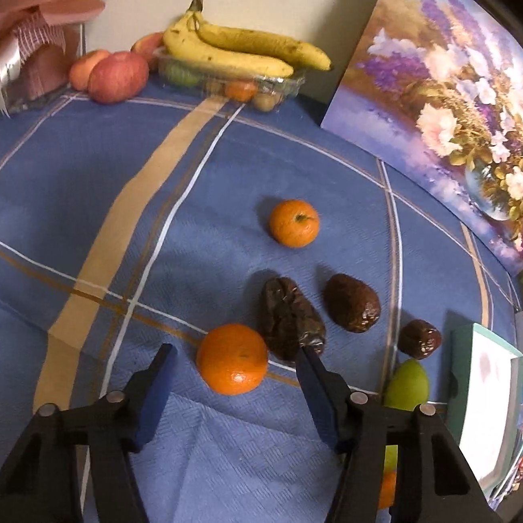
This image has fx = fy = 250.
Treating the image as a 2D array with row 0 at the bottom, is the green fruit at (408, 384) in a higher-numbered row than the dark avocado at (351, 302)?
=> No
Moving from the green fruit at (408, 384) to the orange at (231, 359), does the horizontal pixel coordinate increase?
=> No
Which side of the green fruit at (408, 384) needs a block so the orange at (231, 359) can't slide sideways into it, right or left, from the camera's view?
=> Left
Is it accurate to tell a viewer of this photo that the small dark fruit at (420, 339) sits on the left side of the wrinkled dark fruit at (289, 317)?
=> No
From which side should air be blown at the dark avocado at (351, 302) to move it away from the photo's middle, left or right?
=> Left
